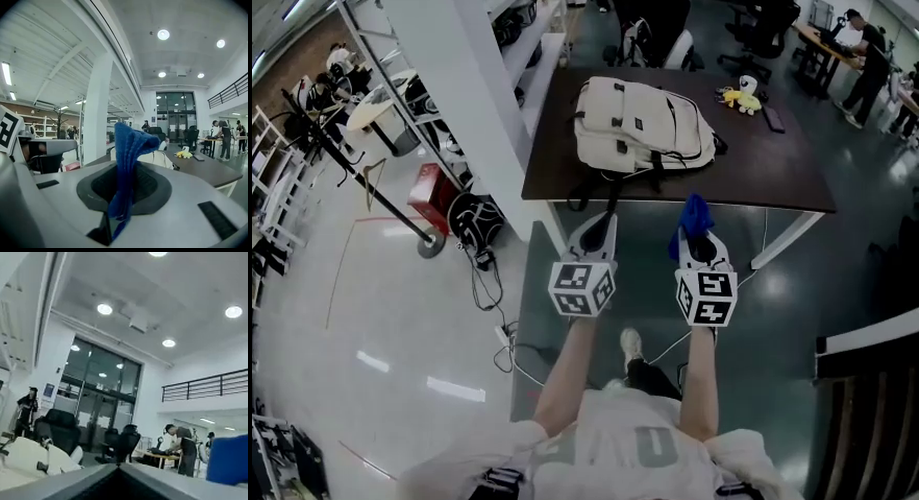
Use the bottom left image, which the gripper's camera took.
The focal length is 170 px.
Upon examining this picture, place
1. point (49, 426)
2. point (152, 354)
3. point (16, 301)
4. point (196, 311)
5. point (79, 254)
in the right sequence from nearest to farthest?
point (49, 426)
point (16, 301)
point (79, 254)
point (196, 311)
point (152, 354)

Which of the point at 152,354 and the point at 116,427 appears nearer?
the point at 116,427

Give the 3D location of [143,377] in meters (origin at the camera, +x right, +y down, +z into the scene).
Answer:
(0.937, 0.046, 7.807)

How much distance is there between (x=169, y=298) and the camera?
5.705 meters

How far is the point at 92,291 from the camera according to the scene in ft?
19.683

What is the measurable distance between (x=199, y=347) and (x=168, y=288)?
3.347 m

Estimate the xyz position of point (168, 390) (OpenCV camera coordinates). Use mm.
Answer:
(2122, 678, 7852)

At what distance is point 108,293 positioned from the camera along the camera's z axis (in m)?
6.032

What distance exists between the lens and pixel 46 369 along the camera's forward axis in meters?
5.730

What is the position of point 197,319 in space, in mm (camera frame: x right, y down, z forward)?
(2868, -2228, 6168)

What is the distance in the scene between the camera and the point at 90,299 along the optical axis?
20.878ft

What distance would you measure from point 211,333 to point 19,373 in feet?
24.972

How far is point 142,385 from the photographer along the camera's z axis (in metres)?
7.662

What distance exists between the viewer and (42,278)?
1.557 m

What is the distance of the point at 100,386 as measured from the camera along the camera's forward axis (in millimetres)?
6990

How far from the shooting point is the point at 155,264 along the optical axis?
15.365ft

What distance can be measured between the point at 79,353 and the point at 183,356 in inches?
198.66

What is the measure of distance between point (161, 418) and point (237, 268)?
21.394ft

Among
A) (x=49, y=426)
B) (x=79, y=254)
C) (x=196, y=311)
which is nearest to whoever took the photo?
(x=49, y=426)

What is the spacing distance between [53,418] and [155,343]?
22.855ft

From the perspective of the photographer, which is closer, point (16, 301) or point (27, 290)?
point (27, 290)

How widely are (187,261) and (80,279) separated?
3.651 meters

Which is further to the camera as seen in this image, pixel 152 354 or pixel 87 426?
pixel 152 354
